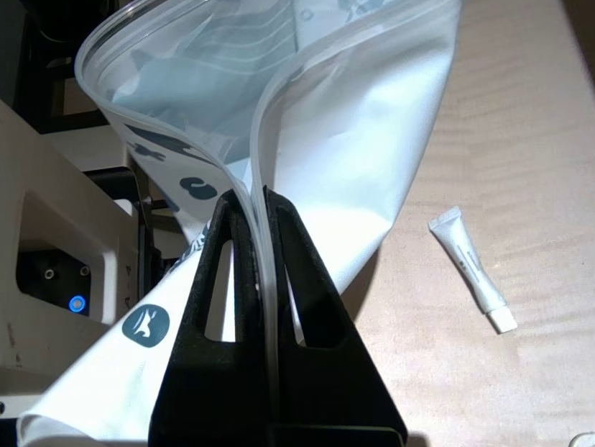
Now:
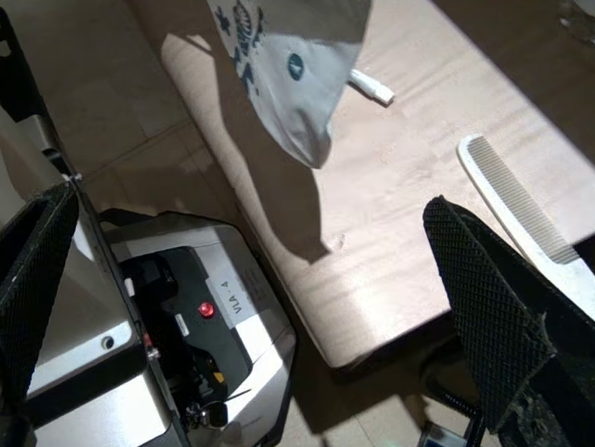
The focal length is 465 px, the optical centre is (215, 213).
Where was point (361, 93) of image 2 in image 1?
[473, 299]
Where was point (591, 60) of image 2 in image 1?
out of view
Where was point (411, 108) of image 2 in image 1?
[532, 351]
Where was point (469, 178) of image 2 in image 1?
out of view
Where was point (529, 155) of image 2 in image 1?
out of view
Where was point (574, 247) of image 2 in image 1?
out of view
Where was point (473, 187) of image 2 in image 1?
out of view
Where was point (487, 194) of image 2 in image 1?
out of view
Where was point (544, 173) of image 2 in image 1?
out of view
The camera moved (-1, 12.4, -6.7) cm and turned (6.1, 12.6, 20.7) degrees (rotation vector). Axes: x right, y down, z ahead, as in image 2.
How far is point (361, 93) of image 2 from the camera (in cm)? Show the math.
In image 1: (473, 299)
Lens distortion: small
With the camera's turn undone = (473, 299) rotated by (-6.1, -12.6, -20.7) degrees = (377, 267)
Disparity in y = 267 - 93 = 174 px
Pixels from centre = 267 - 213 = 54 px
Depth = (focal length · move down - pixels from centre · move ahead) / disparity = (465 · 12.4 - 54 · (-6.7)) / 174 = (5766 - (-361.8)) / 174 = 6127.8 / 174 = 35.2 cm
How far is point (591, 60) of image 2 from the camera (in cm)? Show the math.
In image 1: out of view, so can't triangulate
Depth by eye ≈ 33.0 cm
